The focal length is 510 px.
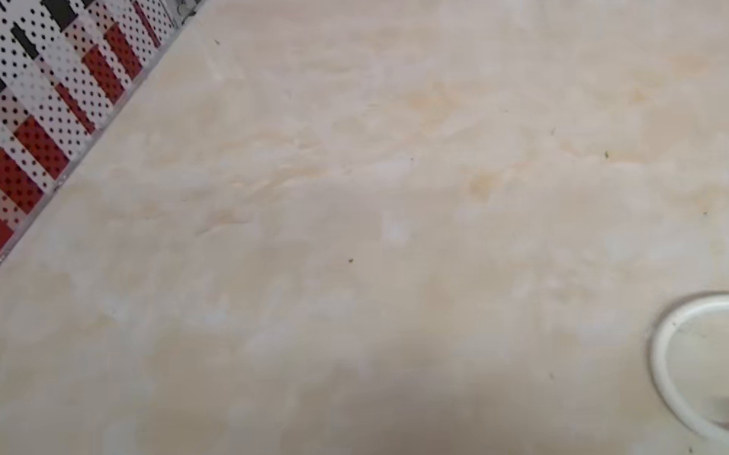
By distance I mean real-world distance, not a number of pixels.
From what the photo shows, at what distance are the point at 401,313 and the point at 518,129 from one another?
127mm

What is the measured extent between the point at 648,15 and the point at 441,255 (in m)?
0.240

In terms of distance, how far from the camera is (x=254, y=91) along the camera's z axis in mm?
368

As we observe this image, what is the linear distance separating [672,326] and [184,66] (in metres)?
0.361

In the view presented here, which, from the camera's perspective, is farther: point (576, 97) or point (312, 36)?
point (312, 36)

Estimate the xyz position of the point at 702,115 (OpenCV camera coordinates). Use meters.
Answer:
(0.195, -0.061, 0.262)

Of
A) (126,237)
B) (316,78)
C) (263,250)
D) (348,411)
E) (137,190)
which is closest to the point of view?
(348,411)

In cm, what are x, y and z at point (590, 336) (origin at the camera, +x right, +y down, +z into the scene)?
(9.5, 4.3, 20.5)

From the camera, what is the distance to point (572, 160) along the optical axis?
265mm

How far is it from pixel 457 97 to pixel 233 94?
153 mm

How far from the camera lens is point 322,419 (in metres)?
0.217

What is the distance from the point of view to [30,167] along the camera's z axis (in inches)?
16.20

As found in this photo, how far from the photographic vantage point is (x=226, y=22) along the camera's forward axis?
43.6cm

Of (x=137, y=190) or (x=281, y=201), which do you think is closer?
(x=281, y=201)

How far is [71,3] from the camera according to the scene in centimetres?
43.5

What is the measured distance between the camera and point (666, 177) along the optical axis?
0.795 ft

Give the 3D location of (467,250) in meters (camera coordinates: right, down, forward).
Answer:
(0.051, 0.010, 0.247)

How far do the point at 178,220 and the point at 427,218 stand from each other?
0.446 ft

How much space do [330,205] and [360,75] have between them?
11.1 centimetres

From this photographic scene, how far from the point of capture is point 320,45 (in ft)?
1.275

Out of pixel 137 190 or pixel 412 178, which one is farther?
pixel 137 190

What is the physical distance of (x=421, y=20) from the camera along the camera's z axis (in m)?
0.382

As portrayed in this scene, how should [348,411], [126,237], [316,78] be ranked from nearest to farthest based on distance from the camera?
[348,411] < [126,237] < [316,78]
